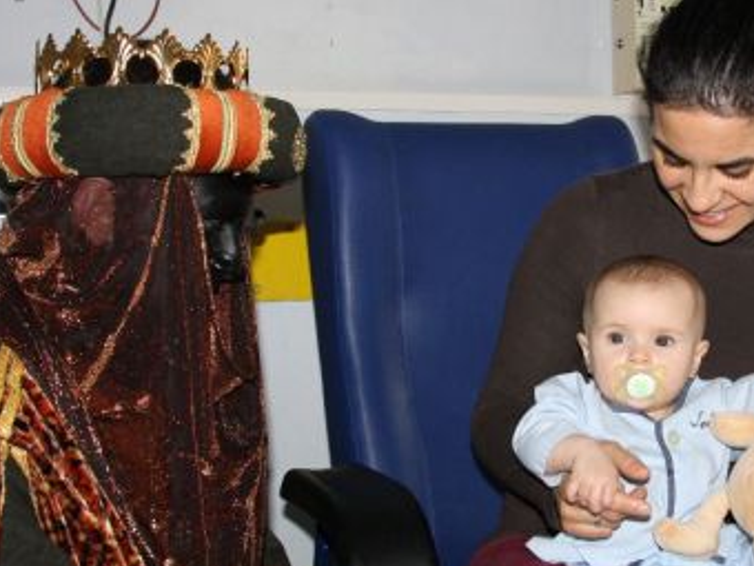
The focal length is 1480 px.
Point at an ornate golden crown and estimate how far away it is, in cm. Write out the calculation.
Position in the image: (140, 63)
Opposite edges: (36, 61), (249, 63)
Size in pixels = √((249 - 36)² + (63 - 61)²) = 213 px
Physical size ≈ 21.8 cm
Depth = focal length × physical size / size in pixels = 1480 × 21.8 / 213 = 151.5 cm
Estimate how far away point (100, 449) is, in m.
1.412
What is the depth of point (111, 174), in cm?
142.0
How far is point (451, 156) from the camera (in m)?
1.715
